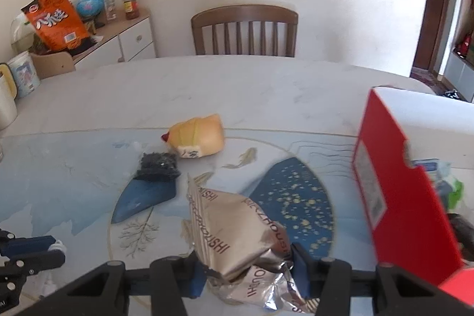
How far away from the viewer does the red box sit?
0.196 meters
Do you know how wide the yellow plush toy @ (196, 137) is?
0.047 meters
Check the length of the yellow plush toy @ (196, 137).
0.067 meters
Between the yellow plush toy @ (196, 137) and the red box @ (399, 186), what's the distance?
0.220 meters
